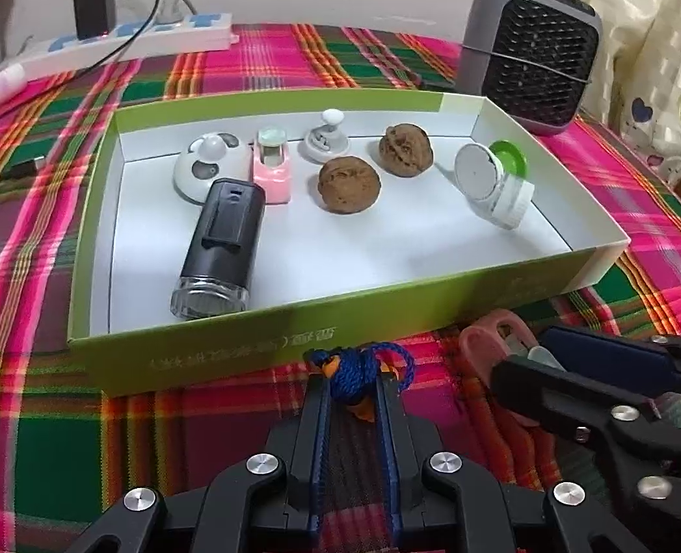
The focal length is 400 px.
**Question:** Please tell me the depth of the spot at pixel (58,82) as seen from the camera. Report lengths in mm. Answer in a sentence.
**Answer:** From where the picture was taken, the spot at pixel (58,82) is about 283 millimetres away.

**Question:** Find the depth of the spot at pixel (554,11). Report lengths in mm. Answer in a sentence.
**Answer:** Looking through the camera, the spot at pixel (554,11) is about 220 millimetres away.

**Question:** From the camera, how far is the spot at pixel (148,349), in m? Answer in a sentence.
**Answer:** The depth of the spot at pixel (148,349) is 0.10 metres.

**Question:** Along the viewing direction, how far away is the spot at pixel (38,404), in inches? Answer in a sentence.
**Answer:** The distance from the camera to the spot at pixel (38,404) is 4 inches.

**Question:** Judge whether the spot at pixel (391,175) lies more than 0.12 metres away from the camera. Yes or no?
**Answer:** yes

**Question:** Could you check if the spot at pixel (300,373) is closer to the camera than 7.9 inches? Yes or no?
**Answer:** yes

